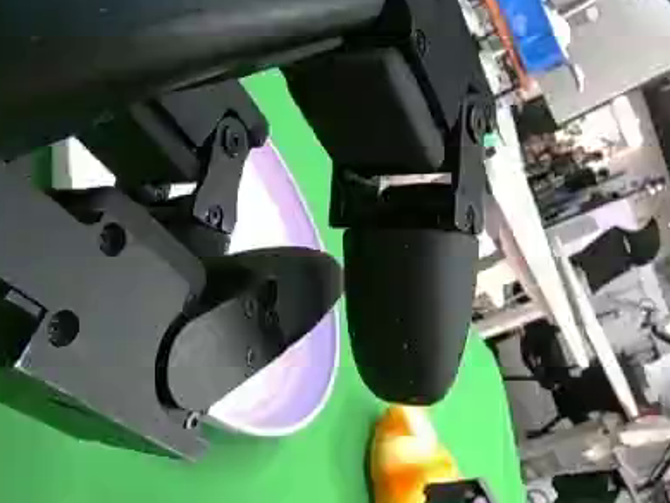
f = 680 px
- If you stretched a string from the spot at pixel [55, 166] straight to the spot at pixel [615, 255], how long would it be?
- 3.48 meters
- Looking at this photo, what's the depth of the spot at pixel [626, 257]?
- 3.37 meters
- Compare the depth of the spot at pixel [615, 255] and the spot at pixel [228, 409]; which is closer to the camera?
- The spot at pixel [228, 409]
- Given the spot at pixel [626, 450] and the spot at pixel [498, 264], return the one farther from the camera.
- The spot at pixel [626, 450]
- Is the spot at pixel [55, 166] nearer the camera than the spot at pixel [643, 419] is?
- Yes
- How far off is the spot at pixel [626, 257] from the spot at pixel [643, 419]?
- 1.02 meters
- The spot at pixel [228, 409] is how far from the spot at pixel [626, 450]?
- 2.68 meters
